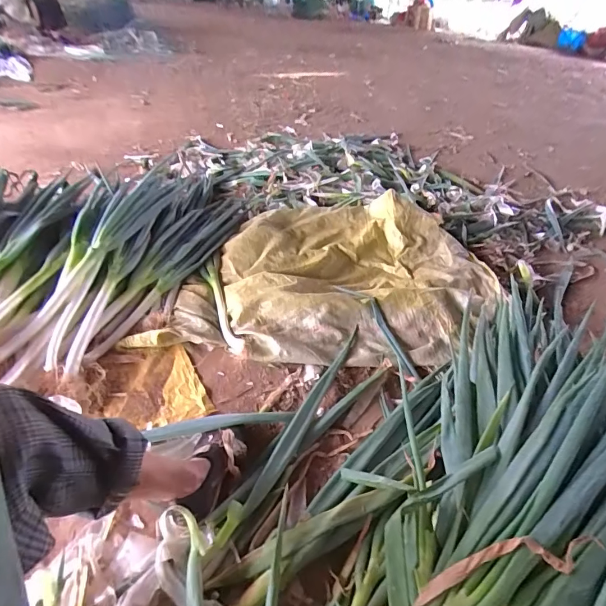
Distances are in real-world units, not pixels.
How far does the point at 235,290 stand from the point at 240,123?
1660mm

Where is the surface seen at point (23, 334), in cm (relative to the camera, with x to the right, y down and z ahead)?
(-64.6, 7.2, 93.2)

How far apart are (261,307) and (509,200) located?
128.3cm

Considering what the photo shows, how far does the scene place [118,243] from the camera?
118.8cm

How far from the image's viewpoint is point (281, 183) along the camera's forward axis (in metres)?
1.655

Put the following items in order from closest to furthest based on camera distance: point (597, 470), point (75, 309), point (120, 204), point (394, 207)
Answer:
1. point (597, 470)
2. point (75, 309)
3. point (120, 204)
4. point (394, 207)

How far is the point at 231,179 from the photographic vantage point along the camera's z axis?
1774 millimetres

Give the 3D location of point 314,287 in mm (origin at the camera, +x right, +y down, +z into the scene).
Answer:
(34, -45, 1186)

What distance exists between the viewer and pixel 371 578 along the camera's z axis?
2.128 feet

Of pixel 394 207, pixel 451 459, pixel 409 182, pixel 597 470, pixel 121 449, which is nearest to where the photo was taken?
pixel 121 449

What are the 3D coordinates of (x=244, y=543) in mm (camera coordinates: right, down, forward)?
(-98, 408, 683)

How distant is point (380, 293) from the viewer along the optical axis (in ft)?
3.795

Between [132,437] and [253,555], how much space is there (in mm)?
296

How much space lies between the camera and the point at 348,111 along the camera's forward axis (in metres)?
2.682

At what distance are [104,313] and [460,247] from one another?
1.146 meters

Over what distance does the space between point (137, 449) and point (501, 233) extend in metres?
1.451

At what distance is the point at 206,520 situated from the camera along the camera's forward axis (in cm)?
69.5

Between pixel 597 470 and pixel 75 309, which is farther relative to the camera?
pixel 75 309

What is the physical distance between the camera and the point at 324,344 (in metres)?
1.047

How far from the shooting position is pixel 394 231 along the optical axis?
4.690 feet

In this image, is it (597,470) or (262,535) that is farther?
(262,535)

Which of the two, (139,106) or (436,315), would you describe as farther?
(139,106)

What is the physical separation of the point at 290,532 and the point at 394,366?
1.504 feet
